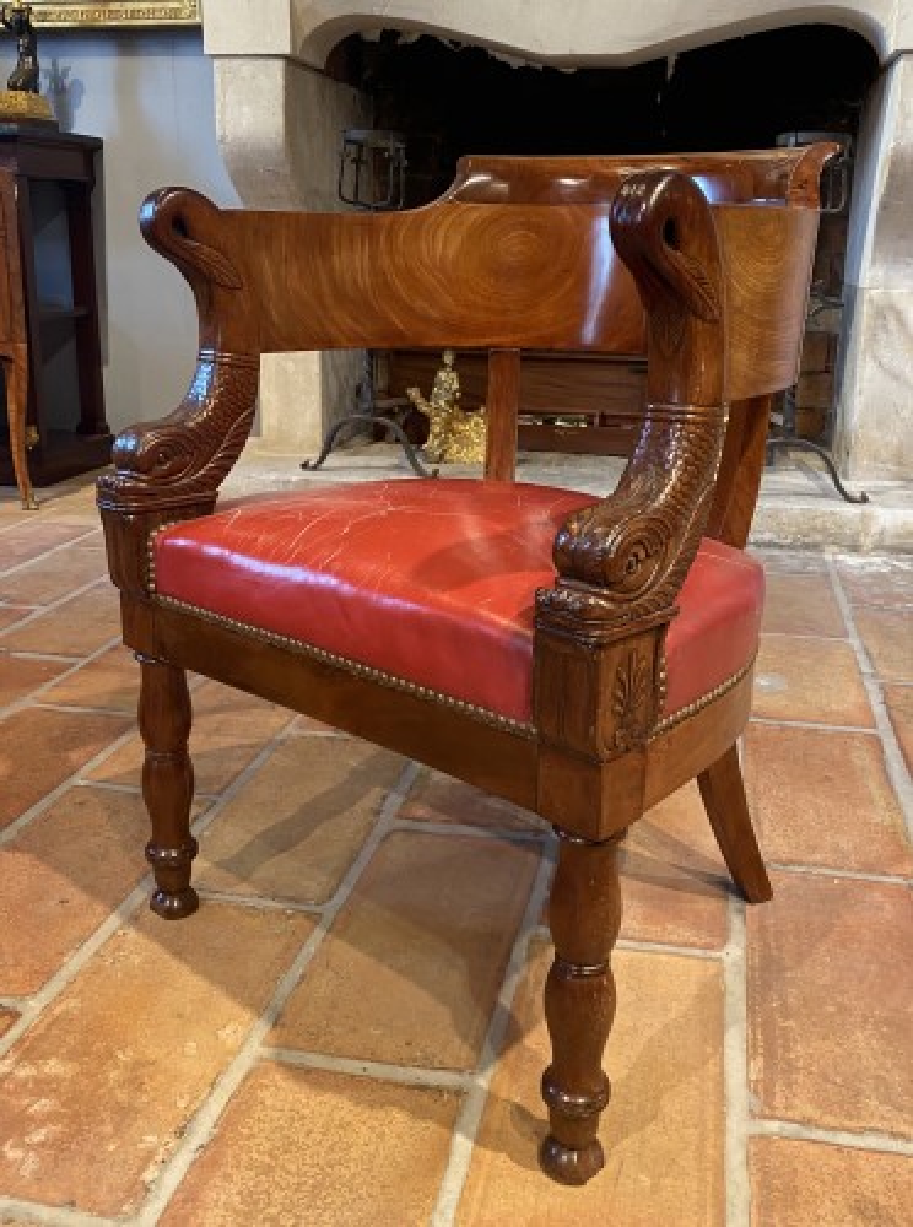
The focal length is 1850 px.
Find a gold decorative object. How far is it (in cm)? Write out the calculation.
Pixel: (450, 418)
Edges: (445, 349), (465, 462)
Size in pixels = sqrt((465 - 445)**2 + (462 - 349)**2) = 115 px
Physical size ~ 23.5 cm
Distance = focal length * physical size / size in pixels = 1850 * 23.5 / 115 = 378.0 cm
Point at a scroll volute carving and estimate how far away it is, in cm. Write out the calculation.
Pixel: (676, 423)
Edges: (617, 634), (690, 182)
Size in pixels = sqrt((690 - 617)**2 + (634 - 182)**2) = 458 px
Physical size ~ 34.5 cm
Distance = focal length * physical size / size in pixels = 1850 * 34.5 / 458 = 139.4 cm
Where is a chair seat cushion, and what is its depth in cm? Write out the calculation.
Pixel: (433, 582)
Edges: (153, 548), (757, 626)
Size in pixels = sqrt((757 - 153)**2 + (626 - 548)**2) = 609 px
Physical size ~ 52.0 cm
Distance = focal length * physical size / size in pixels = 1850 * 52.0 / 609 = 158.0 cm
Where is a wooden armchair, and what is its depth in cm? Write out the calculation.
Pixel: (489, 560)
Edges: (533, 177), (548, 1171)
Size in pixels = sqrt((548 - 533)**2 + (1171 - 177)**2) = 994 px
Physical size ~ 84.5 cm
Distance = focal length * physical size / size in pixels = 1850 * 84.5 / 994 = 157.3 cm
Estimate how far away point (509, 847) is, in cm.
206.0
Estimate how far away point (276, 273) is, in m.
1.764
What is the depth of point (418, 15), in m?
3.336
